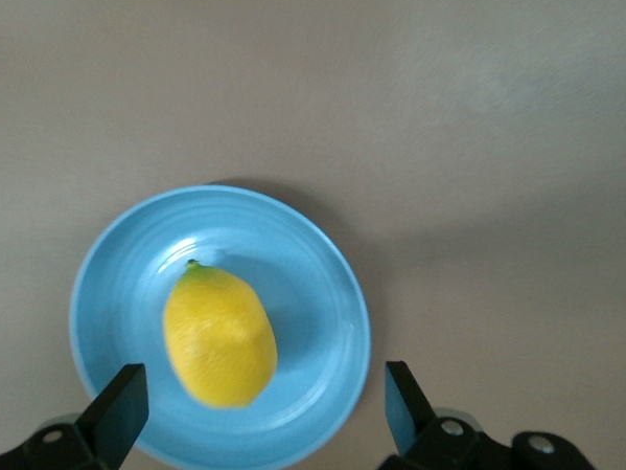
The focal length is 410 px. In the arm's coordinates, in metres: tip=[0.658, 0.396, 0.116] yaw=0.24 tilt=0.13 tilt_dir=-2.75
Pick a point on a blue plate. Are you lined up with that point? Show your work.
Blue plate: pixel (311, 270)
Going straight down, the gripper lands at: (297, 288)
Offset right in the image ≈ 0.010 m
Offset up in the image ≈ 0.013 m
Image right, in the arm's axes = (cos(yaw), sin(yaw)) = (cos(0.24), sin(0.24)) = (0.971, 0.238)
Image up, in the arm's axes = (-sin(yaw), cos(yaw)) = (-0.238, 0.971)
Move = offset right · image right + offset up · image up = 0.010 · (0.971, 0.238) + 0.013 · (-0.238, 0.971) = (0.007, 0.015) m
New position = tip + move = (0.658, 0.396) + (0.007, 0.015) = (0.665, 0.411) m
Length of the move = √(0.007² + 0.015²) = 0.017 m
Lined up (within 0.02 m)? 0.017 < 0.02, so yes
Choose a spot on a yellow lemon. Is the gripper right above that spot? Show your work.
Yellow lemon: pixel (218, 333)
Going straight down, the gripper lands at: (297, 288)
Offset right in the image ≈ -0.038 m
Offset up in the image ≈ -0.010 m
Image right, in the arm's axes = (cos(yaw), sin(yaw)) = (cos(0.24), sin(0.24)) = (0.971, 0.238)
Image up, in the arm's axes = (-sin(yaw), cos(yaw)) = (-0.238, 0.971)
Move = offset right · image right + offset up · image up = -0.038 · (0.971, 0.238) + (-0.010) · (-0.238, 0.971) = (-0.035, -0.019) m
New position = tip + move = (0.658, 0.396) + (-0.035, -0.019) = (0.623, 0.377) m
Length of the move = √((-0.035)² + (-0.019)²) = 0.040 m
Lined up (within 0.02 m)? 0.040 ≥ 0.02, so no
